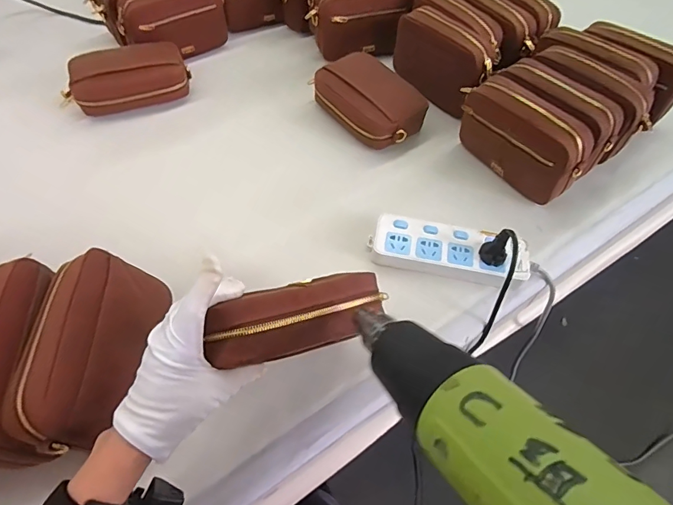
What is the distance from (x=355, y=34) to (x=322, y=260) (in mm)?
482

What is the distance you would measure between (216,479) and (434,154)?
22.02 inches

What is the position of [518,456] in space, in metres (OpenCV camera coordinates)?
(0.091, 0.103, 0.221)

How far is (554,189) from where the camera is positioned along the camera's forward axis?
0.616 meters

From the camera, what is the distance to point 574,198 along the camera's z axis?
0.663m

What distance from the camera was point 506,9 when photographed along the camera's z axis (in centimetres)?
75.2

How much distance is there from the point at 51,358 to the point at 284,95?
0.577 metres

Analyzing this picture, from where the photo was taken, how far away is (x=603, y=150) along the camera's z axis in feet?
2.030

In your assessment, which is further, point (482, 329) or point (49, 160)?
point (49, 160)

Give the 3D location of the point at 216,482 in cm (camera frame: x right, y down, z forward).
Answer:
(-12.2, 23.3, 43.7)

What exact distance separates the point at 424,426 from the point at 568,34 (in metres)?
0.730

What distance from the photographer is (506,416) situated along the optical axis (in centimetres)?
23.9

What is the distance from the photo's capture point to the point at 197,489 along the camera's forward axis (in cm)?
43.1

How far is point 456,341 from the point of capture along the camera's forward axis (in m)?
0.540

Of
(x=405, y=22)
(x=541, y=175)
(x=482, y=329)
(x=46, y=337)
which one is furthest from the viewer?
(x=405, y=22)

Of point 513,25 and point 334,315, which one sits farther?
point 513,25

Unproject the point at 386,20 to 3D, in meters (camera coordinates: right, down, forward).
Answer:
(0.095, -0.437, 0.821)

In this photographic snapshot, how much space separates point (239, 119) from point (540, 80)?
0.478 metres

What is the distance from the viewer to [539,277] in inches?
22.97

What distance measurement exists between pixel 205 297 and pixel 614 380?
1.354 metres

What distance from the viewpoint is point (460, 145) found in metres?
0.735

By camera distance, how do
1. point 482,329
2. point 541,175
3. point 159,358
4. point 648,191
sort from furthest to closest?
1. point 648,191
2. point 541,175
3. point 482,329
4. point 159,358

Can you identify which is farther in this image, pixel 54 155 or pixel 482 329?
pixel 54 155
